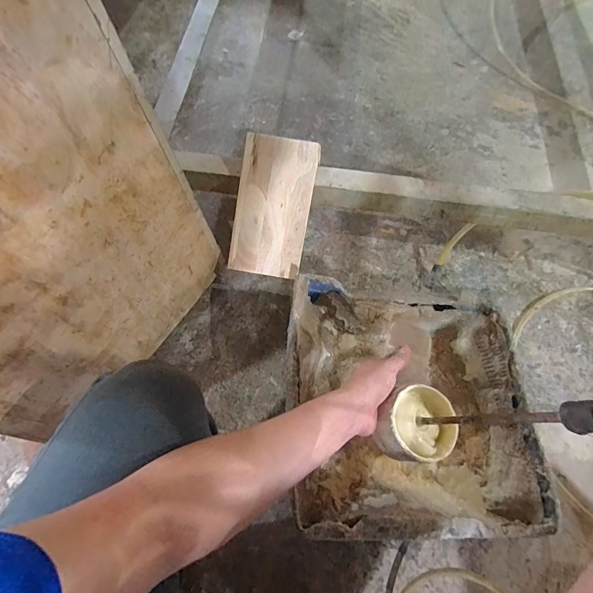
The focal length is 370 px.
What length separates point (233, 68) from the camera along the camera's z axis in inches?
41.67

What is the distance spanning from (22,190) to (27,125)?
56mm

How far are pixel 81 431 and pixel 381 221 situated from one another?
0.708 metres

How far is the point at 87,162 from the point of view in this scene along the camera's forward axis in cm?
37.2

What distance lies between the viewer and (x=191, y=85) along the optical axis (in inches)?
39.90

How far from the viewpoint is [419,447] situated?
37.5 centimetres

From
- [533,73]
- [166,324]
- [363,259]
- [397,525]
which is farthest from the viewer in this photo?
[533,73]

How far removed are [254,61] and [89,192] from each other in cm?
89.9

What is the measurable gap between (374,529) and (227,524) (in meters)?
0.290

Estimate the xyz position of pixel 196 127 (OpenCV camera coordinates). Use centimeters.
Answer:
(-25.3, -43.1, 94.5)

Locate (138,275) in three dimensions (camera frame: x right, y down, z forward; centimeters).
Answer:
(-22.2, -2.9, 52.2)

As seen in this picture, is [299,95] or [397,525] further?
[299,95]

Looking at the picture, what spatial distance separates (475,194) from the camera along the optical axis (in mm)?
669

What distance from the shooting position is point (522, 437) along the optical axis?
22.31 inches

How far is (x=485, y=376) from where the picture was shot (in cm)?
64.7

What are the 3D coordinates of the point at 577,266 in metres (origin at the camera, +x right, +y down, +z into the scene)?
(0.614, -0.065, 0.810)

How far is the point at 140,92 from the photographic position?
38.7 centimetres

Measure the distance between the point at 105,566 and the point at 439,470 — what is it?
21.62 inches

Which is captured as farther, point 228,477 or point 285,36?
point 285,36

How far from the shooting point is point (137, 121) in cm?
40.0

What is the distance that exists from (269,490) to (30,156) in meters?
0.355

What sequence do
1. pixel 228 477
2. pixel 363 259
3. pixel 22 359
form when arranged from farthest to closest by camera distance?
pixel 363 259 > pixel 22 359 > pixel 228 477

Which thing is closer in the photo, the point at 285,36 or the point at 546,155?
the point at 546,155
